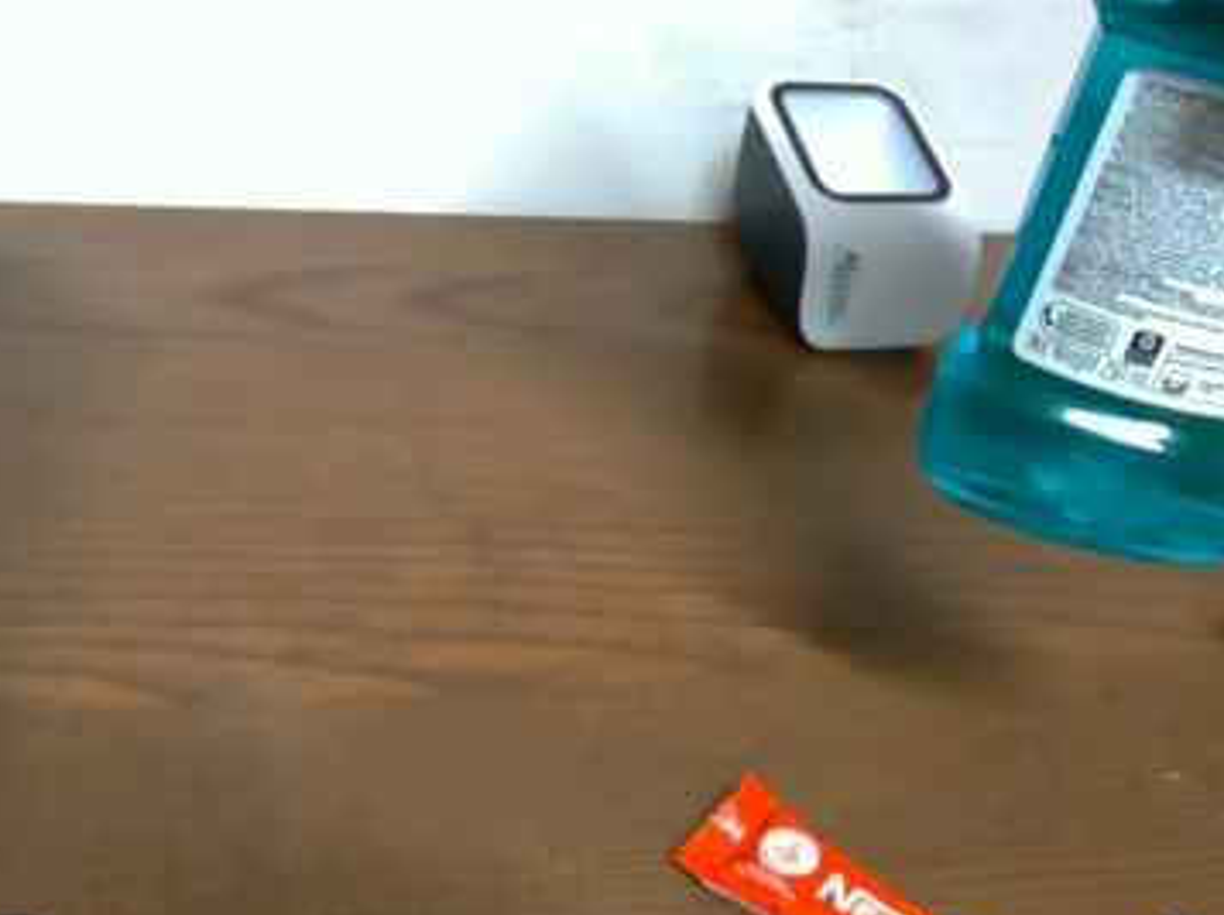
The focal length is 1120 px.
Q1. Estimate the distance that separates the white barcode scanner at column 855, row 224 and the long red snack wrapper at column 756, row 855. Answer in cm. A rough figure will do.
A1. 31 cm

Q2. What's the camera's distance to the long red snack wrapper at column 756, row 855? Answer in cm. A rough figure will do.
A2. 28 cm

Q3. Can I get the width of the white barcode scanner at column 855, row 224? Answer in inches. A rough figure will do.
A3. 5 in

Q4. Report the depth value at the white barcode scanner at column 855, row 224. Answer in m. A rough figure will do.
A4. 0.48 m

